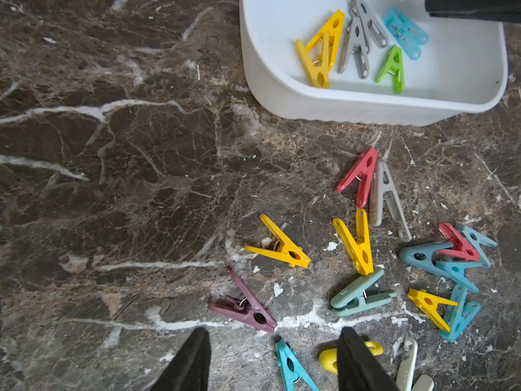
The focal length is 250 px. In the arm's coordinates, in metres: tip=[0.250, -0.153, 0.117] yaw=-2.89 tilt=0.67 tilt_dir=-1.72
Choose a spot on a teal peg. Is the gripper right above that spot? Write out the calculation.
Teal peg: at (295, 370)
Where the gripper would land: (232, 289)
Gap right in the image: about 0.049 m
Gap up in the image: about -0.059 m
Image right, in the arm's axes = (cos(yaw), sin(yaw)) = (cos(-2.89), sin(-2.89)) = (-0.969, -0.249)
Image up, in the arm's axes = (-sin(yaw), cos(yaw)) = (0.249, -0.969)
Move = gap right * image right + gap up * image up = 0.049 * (-0.969, -0.249) + (-0.059) * (0.249, -0.969) = (-0.062, 0.045) m
Target = tip + move = (0.250, -0.153) + (-0.062, 0.045) = (0.188, -0.108) m
Length of the move = sqrt((-0.062)^2 + 0.045^2) = 0.077 m
Lined up (within 0.02 m)? 0.077 >= 0.02, so no
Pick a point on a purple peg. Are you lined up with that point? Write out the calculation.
Purple peg: at (247, 307)
Where the gripper would land: (232, 289)
Gap right in the image: about 0.010 m
Gap up in the image: about -0.012 m
Image right, in the arm's axes = (cos(yaw), sin(yaw)) = (cos(-2.89), sin(-2.89)) = (-0.969, -0.249)
Image up, in the arm's axes = (-sin(yaw), cos(yaw)) = (0.249, -0.969)
Move = gap right * image right + gap up * image up = 0.010 * (-0.969, -0.249) + (-0.012) * (0.249, -0.969) = (-0.013, 0.009) m
Target = tip + move = (0.250, -0.153) + (-0.013, 0.009) = (0.237, -0.144) m
Length of the move = sqrt((-0.013)^2 + 0.009^2) = 0.016 m
Lined up (within 0.02 m)? 0.016 < 0.02, so yes
